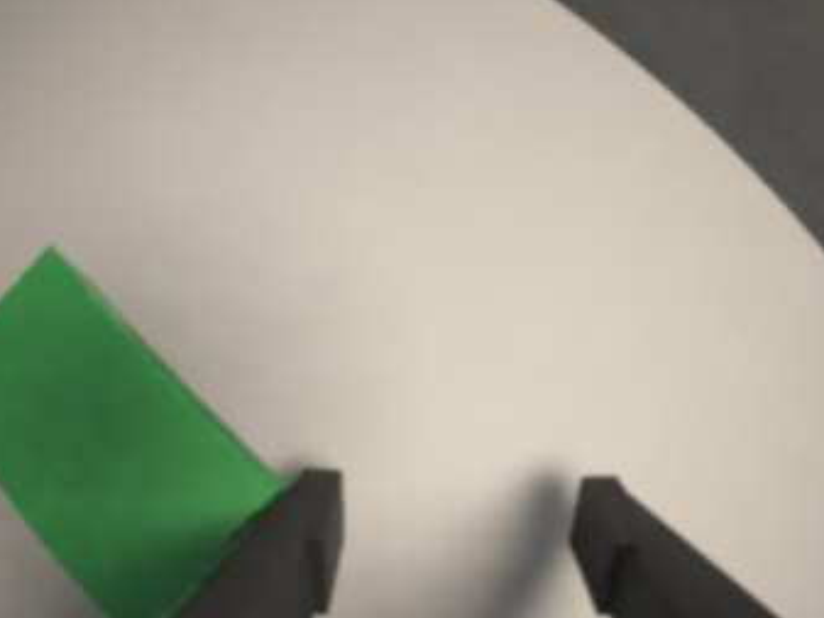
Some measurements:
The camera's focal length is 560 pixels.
distance from fingertips to the block (centimeters): 6.7
distance from fingertips to the spot at pixel (399, 228) (centimeters): 6.5
distance from fingertips to the spot at pixel (45, 135) (centimeters): 14.5
distance from fingertips to the spot at pixel (363, 23) (centimeters): 13.4
